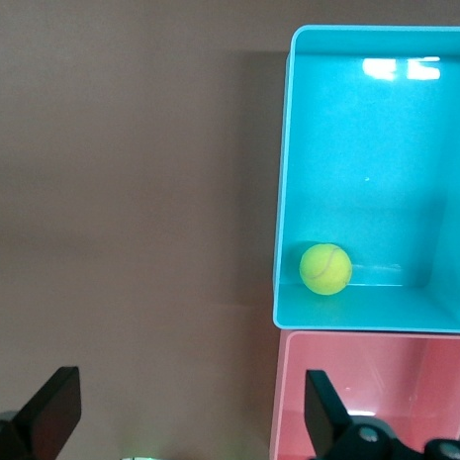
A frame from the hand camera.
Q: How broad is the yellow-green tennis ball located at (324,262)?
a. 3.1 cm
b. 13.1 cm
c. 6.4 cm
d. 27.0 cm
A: c
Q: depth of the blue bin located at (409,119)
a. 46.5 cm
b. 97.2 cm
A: a
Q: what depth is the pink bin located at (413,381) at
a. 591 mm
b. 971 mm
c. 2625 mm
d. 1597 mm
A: a
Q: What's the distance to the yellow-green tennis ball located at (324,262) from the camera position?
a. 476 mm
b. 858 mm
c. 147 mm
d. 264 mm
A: a
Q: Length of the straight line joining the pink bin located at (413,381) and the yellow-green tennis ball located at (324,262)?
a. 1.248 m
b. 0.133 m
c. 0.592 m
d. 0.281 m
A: d
